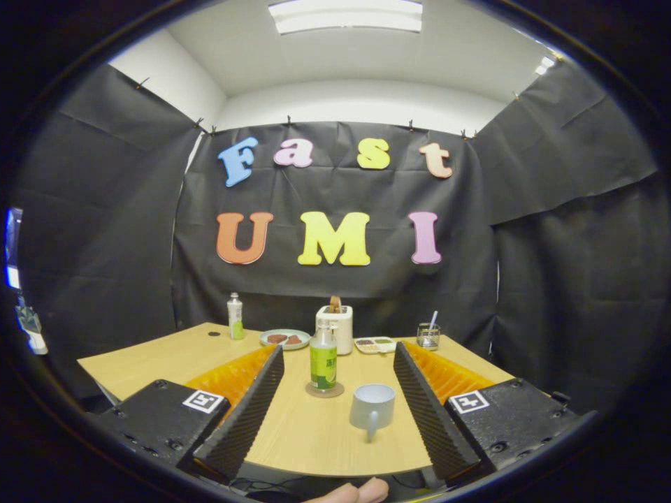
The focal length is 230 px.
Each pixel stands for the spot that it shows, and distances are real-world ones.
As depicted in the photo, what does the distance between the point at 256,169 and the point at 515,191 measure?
141.1cm

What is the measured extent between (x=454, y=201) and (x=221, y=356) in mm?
1312

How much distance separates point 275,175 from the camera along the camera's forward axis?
1.122 metres

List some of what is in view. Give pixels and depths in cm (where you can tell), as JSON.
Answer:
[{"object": "coaster", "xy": [325, 393], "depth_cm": 40.0}, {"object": "cup", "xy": [371, 408], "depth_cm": 26.7}, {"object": "desk", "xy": [184, 359], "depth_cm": 45.3}, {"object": "bottle", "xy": [322, 363], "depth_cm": 43.8}, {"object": "glass", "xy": [428, 336]}, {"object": "plate", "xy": [286, 340], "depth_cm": 76.8}]

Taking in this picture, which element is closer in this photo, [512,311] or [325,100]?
[512,311]

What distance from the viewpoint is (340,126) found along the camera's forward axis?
1179 millimetres

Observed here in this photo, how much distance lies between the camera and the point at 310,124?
118.1 cm

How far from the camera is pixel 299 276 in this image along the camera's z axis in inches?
40.12

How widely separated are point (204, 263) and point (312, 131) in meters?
1.057

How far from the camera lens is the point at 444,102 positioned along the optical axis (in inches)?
50.44

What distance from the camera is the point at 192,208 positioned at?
1035 mm

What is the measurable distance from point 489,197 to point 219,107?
212.0 cm

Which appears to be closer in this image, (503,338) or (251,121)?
(503,338)

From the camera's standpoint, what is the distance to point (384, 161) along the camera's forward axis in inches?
44.76

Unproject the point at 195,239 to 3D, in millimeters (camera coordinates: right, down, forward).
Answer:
(-742, -74, 1024)

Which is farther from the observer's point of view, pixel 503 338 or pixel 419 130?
pixel 419 130

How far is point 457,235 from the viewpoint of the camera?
1056mm

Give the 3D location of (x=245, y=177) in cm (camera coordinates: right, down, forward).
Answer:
(-50.1, -47.0, 111.9)
